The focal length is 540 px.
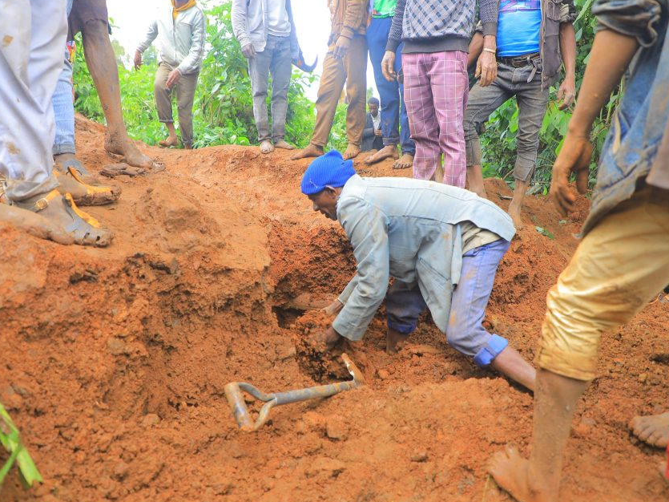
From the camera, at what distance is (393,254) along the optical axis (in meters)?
2.93

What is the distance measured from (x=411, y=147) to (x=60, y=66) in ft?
10.8

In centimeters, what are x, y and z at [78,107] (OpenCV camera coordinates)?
(-372, -210, 804)

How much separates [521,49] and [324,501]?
131 inches

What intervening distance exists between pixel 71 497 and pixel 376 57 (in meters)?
4.36

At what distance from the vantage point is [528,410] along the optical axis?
2239 mm

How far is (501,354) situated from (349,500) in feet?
3.67

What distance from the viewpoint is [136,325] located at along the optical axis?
232 cm

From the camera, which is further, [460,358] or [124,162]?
[124,162]

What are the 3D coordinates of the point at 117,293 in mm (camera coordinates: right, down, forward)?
(-905, 178, 2309)

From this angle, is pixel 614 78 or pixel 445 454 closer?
pixel 614 78

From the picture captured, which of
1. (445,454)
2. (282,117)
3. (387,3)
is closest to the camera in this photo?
(445,454)

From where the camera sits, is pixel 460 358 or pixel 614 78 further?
pixel 460 358

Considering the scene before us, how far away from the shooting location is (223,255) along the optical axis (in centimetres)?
294

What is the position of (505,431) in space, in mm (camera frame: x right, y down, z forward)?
(665, 699, 2094)

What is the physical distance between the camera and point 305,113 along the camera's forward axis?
8.82 m

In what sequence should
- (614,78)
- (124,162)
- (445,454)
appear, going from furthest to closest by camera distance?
(124,162), (445,454), (614,78)

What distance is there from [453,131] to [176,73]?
4.13 metres

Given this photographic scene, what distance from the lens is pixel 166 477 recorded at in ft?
6.52

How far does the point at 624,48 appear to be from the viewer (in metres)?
1.33

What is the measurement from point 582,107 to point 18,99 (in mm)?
2130

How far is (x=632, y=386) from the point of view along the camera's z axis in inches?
95.2

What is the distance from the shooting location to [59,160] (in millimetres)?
3153
